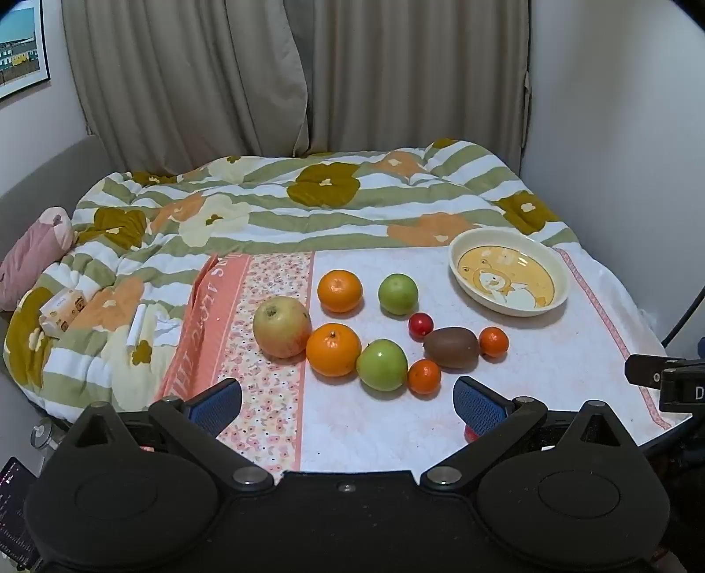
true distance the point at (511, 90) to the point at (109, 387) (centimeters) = 185
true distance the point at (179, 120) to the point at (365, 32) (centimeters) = 94
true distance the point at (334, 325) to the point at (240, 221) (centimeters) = 74
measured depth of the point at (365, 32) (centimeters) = 101
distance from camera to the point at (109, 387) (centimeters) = 61
